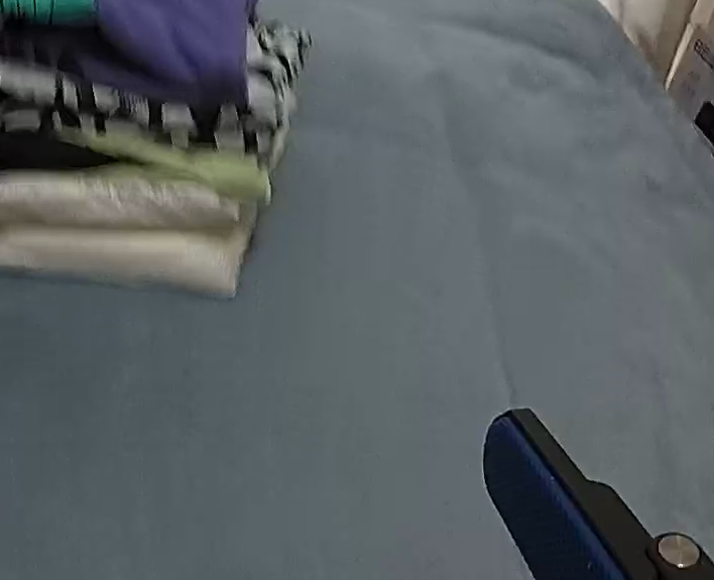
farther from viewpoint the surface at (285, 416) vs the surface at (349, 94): The surface at (349, 94).
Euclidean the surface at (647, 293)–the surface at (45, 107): 27 in.
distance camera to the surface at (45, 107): 18 in.
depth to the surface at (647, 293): 28 in.
